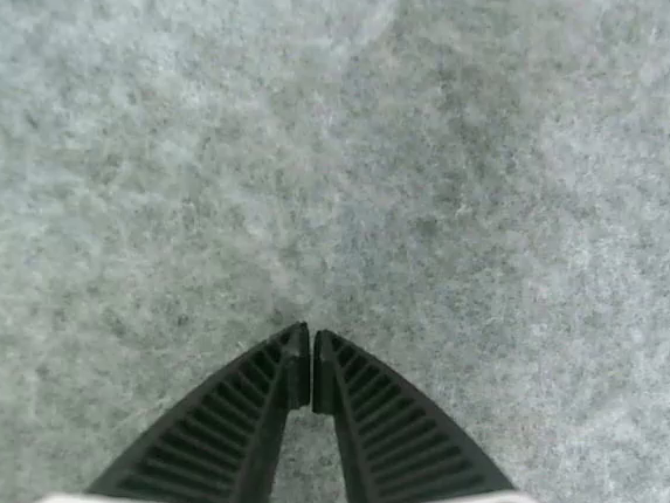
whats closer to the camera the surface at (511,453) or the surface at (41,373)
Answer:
the surface at (41,373)
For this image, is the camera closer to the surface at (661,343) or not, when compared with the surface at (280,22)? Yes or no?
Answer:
no
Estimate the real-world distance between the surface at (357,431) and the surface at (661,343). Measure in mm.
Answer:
111 mm
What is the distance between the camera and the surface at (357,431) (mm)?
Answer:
91 mm
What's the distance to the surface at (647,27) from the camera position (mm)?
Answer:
156 mm
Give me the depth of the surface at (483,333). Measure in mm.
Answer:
143 mm
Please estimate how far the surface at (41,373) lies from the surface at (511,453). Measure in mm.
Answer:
118 mm
